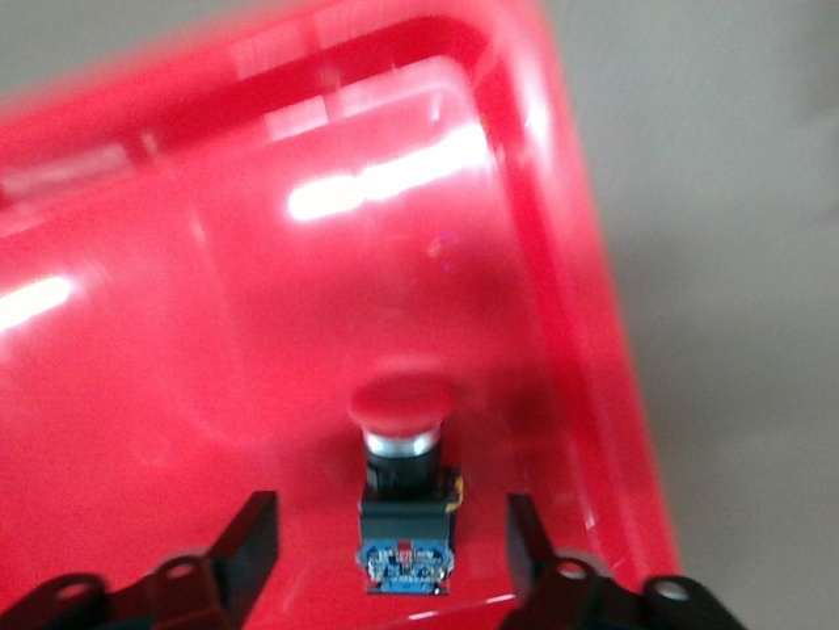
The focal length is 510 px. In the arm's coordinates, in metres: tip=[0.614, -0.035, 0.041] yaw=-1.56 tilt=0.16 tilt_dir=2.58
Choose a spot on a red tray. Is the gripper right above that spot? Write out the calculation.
Red tray: pixel (324, 197)
Spot straight below the gripper: (397, 489)
Error right in the picture ≈ -0.027 m
Error up in the picture ≈ 0.100 m
Picture right, in the arm's axes = (cos(yaw), sin(yaw)) = (cos(-1.56), sin(-1.56)) = (0.011, -1.000)
Picture up, in the arm's axes = (-sin(yaw), cos(yaw)) = (1.000, 0.011)
Move = error right × picture right + error up × picture up = -0.027 × (0.011, -1.000) + 0.100 × (1.000, 0.011) = (0.100, 0.028) m
New position = tip + move = (0.614, -0.035) + (0.100, 0.028) = (0.714, -0.007) m
Distance to move = √(0.100² + 0.028²) = 0.104 m
Lined up (within 0.02 m)? 0.104 ≥ 0.02, so no
